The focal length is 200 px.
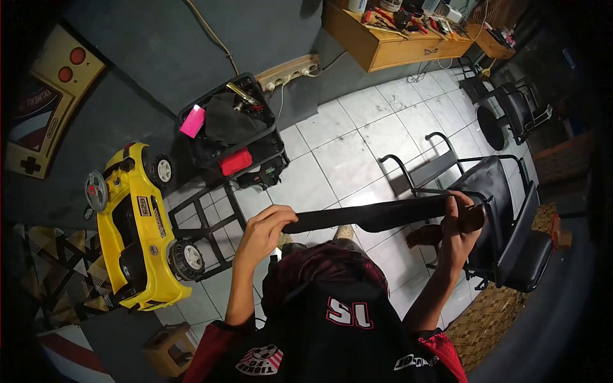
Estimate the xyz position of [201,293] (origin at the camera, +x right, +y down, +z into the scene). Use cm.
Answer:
(-79.6, 76.3, 125.9)

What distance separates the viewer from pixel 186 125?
0.628m

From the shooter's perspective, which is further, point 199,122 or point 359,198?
point 359,198

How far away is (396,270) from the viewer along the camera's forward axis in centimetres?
122.6

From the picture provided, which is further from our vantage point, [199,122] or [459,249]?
[199,122]

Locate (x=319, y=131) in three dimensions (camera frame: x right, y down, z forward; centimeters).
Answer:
(12.2, -46.1, 134.9)

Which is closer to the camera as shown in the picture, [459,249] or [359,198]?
[459,249]

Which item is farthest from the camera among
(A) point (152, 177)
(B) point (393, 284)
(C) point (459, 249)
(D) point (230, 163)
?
(B) point (393, 284)

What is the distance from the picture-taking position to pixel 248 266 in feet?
1.053

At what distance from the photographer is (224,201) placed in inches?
51.87

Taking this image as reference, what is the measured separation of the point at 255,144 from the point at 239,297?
0.943m

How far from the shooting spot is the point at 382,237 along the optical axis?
125.5 centimetres

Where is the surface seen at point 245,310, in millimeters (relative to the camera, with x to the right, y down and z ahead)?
(-110, 220, 320)

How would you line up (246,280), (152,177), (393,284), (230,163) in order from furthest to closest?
(393,284)
(230,163)
(152,177)
(246,280)

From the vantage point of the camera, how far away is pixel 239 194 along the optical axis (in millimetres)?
1298

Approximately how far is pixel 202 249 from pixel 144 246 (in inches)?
37.58

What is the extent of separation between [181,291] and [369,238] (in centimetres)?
113.8

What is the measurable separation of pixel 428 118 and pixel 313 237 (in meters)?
1.344

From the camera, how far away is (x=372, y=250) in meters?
1.269

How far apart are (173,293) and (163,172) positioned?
0.487 meters

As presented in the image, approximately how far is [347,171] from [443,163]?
688 mm

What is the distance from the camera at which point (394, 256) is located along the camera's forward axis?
4.087 feet

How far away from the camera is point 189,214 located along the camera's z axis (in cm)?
129.0
